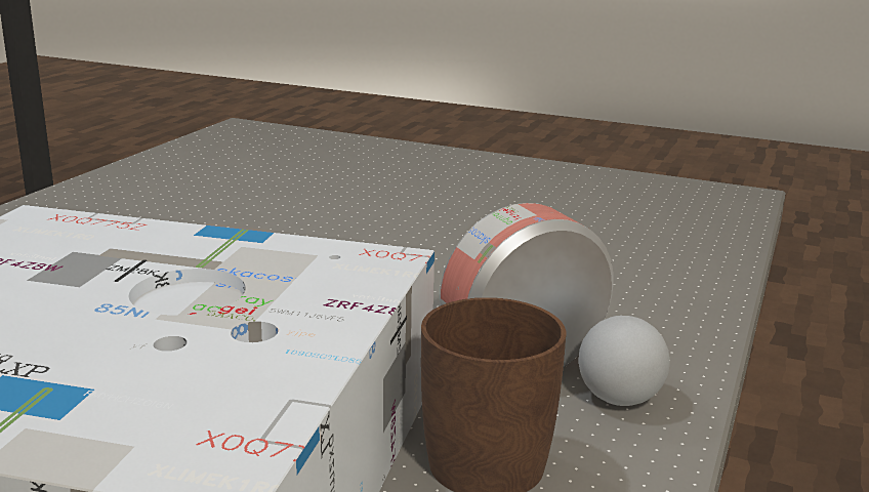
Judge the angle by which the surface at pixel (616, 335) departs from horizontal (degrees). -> approximately 33°
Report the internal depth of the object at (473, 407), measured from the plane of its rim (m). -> approximately 0.057 m
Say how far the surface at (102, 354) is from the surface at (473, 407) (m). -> approximately 0.139 m
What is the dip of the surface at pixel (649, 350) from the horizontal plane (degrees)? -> approximately 51°
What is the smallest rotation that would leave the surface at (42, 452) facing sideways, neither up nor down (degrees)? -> approximately 90°
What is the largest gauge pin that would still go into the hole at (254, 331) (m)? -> approximately 0.018 m
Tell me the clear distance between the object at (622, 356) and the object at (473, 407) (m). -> approximately 0.039 m
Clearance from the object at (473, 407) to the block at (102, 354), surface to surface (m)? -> approximately 0.010 m
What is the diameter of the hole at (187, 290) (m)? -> approximately 0.047 m
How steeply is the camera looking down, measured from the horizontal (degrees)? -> approximately 21°
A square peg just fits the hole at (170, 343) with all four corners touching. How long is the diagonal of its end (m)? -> approximately 0.012 m
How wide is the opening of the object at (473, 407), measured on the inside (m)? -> approximately 0.055 m
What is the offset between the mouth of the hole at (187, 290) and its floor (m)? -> approximately 0.006 m
